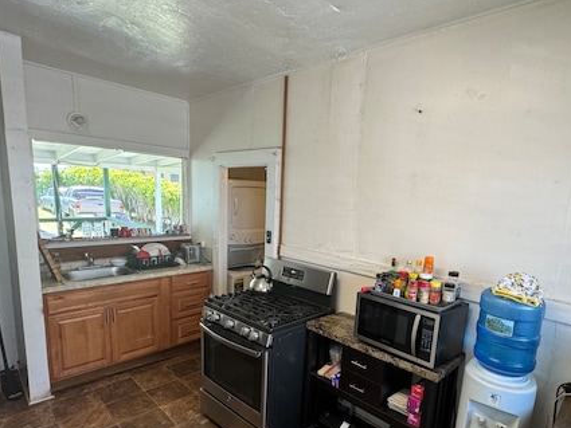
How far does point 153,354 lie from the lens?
10.7 feet

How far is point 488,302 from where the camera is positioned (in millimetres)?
1386

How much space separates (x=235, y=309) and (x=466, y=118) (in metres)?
1.80

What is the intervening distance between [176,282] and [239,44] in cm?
211

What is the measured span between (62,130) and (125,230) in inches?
40.2

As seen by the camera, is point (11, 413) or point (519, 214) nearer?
point (519, 214)

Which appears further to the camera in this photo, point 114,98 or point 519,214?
point 114,98

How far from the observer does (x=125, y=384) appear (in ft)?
9.46

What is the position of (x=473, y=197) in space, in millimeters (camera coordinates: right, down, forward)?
(1011, -80, 1745)

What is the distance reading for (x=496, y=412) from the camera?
1.33 metres

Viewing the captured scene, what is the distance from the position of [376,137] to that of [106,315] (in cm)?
256

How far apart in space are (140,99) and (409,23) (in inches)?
105

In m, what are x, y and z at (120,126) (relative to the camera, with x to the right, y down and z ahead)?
(-1.53, -0.79, 3.51)

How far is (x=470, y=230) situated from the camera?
5.73ft

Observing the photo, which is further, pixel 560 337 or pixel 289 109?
pixel 289 109

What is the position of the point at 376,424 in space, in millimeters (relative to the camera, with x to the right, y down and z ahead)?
(611, 1407, 2065)

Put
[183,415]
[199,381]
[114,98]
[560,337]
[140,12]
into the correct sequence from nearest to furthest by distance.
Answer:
[560,337] < [140,12] < [183,415] < [199,381] < [114,98]

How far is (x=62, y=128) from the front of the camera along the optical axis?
3.21m

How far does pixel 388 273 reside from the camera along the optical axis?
1893 mm

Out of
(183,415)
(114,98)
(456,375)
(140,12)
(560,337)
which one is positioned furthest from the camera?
(114,98)

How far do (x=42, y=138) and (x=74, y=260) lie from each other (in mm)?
1093

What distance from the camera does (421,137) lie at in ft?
6.48

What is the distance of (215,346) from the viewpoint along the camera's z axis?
2.30 meters
